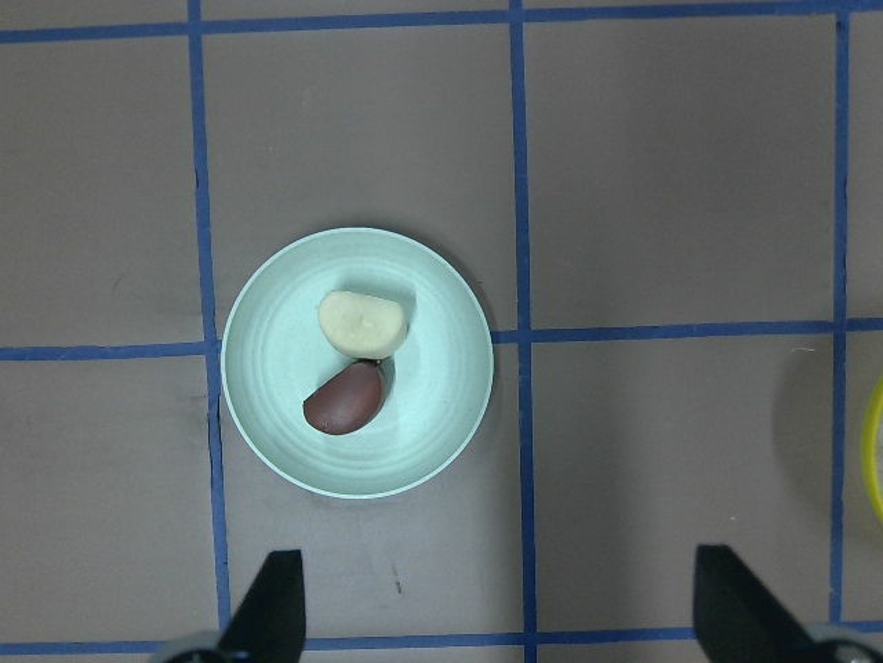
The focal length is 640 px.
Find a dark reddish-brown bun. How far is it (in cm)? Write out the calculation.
Position in the image: (344, 398)
Endpoints: (313, 427), (381, 377)
Size in pixels = sqrt((381 - 313)^2 + (427 - 377)^2) = 84 px
Actual size ≈ 6.0 cm
Depth = focal length * actual size / size in pixels = 640 * 6.0 / 84 = 45.7 cm
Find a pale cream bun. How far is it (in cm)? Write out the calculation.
Position in the image: (363, 322)
Endpoints: (317, 318), (406, 334)
Size in pixels = sqrt((406 - 317)^2 + (334 - 318)^2) = 90 px
Actual size ≈ 6.4 cm
Depth = focal length * actual size / size in pixels = 640 * 6.4 / 90 = 45.5 cm
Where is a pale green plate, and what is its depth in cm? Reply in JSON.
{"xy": [450, 373], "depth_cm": 49.1}
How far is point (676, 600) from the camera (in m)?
0.504
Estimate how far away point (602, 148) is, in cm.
48.6
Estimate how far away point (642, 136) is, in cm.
48.5
